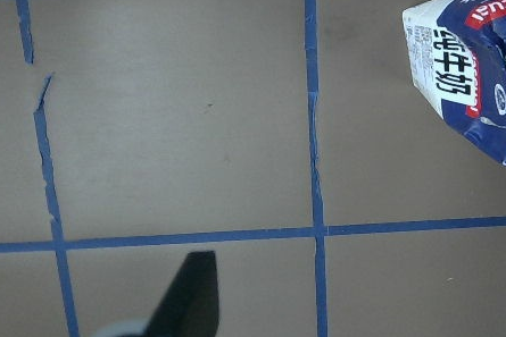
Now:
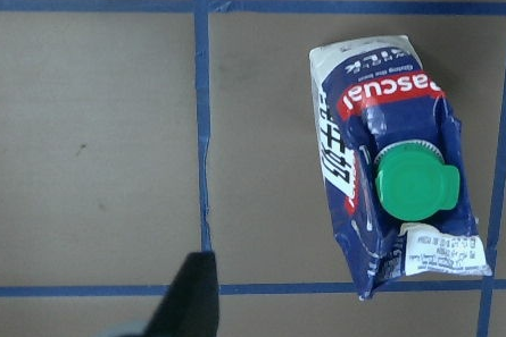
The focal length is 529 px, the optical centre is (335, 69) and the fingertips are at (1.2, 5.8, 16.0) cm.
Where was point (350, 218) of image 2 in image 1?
[477, 118]
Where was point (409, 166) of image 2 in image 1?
out of view
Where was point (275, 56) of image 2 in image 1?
[373, 18]
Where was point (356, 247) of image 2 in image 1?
[489, 133]
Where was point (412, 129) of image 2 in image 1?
out of view
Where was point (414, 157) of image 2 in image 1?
out of view
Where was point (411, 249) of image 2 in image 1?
out of view
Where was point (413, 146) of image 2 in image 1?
out of view
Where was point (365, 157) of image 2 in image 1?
[499, 53]
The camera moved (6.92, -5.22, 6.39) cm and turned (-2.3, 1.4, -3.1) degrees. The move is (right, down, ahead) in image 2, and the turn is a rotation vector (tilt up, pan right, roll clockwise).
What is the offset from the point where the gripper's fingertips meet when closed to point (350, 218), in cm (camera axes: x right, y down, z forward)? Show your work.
Same point in image 1: (477, 118)
Lens distortion: small
Without the rotation = (477, 118) rotated by (2.3, -1.4, 3.1) degrees = (461, 104)
Disparity in y = 104 - 218 = -114 px
Pixels from centre = 104 - 69 = 35 px
Depth = (focal length · move down - pixels from centre · move ahead) / disparity = (529 · (-5.22) - 35 · 6.39) / (-114) = (-2761.38 - 223.65) / (-114) = -2985.03 / (-114) = 26.2 cm
Right of the camera = (x - centre x) · depth / focal length = (350 - 335) · 26.2 / 529 = 0.7 cm
Down from the camera = (y - centre y) · depth / focal length = (218 - 69) · 26.2 / 529 = 7.4 cm
Offset = (right, down, depth) - fingertips = (0.7, 7.4, 26.2) - (1.2, 5.8, 16.0) = (-0.5, 1.6, 10.2) cm
Between the fingers? no
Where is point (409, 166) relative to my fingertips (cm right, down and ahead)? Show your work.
Same point in image 1: out of view, so can't triangulate
Depth by eye ≈ 21.9 cm
Right of the camera = (x - centre x) · depth / focal length = (409 - 335) · 21.9 / 529 = 3.1 cm
Down from the camera = (y - centre y) · depth / focal length = (166 - 69) · 21.9 / 529 = 4.0 cm
Offset = (right, down, depth) - fingertips = (3.1, 4.0, 21.9) - (1.2, 5.8, 16.0) = (1.9, -1.8, 5.9) cm
Between the fingers? no
